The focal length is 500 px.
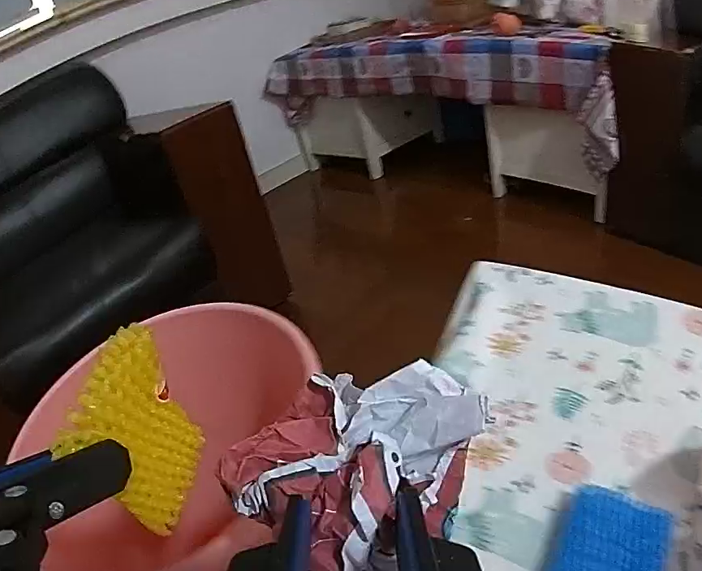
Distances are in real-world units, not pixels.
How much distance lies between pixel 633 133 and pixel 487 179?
2.214ft

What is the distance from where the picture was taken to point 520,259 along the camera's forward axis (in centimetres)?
127.3

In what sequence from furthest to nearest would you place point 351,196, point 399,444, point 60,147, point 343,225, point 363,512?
point 351,196 → point 343,225 → point 60,147 → point 399,444 → point 363,512

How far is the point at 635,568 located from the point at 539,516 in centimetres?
5.7

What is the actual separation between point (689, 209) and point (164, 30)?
169.4cm

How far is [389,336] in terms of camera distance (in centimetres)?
112.7

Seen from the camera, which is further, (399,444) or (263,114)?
(263,114)

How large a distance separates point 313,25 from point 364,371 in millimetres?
1594

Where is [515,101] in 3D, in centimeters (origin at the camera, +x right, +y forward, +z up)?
(45.4, 129.5, 53.2)

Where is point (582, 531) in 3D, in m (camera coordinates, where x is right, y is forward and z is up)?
(0.105, 0.187, -0.106)

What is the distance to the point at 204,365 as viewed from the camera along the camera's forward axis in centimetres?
37.3

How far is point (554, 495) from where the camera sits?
21.7 centimetres

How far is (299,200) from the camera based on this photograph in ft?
6.246

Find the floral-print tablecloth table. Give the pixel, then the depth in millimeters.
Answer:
[632,348], 280 millimeters

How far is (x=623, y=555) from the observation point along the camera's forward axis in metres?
0.171

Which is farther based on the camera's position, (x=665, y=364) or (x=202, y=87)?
(x=202, y=87)

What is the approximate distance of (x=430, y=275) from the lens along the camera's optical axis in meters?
1.297

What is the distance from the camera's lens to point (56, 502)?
0.116 metres
